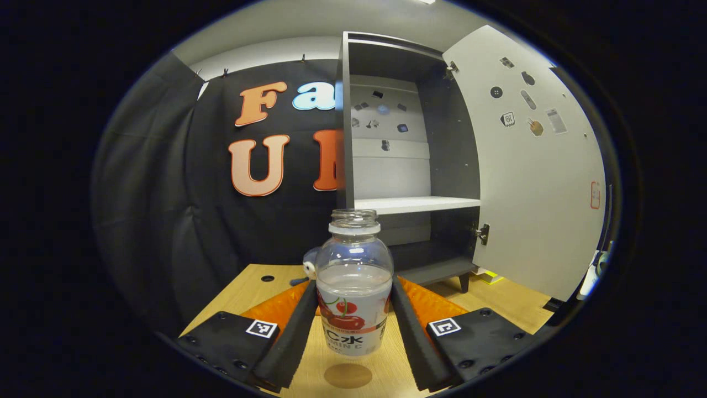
I want to know how far point (247, 116) is from the camera. Use cm.

roughly 71.2 centimeters

I want to know how far point (448, 304) is from the camera. Use cm.

roughly 8.3 centimeters

I want to know how far point (486, 122) is from the camera. Use cm.

roughly 30.9 centimeters

I want to know how far point (355, 110) is from the camera. Use cm.

roughly 61.3 centimeters

I want to know how far point (315, 143) is from the camera. Use cm.

roughly 75.6 centimeters

I want to know how far point (448, 124) is from the camera. Use cm.

roughly 48.9 centimeters

the depth at point (494, 184)? Use cm.

roughly 32.4 centimeters

Give an estimate of the distance between point (315, 143) and point (448, 304). Use cm.

roughly 80.3 centimeters

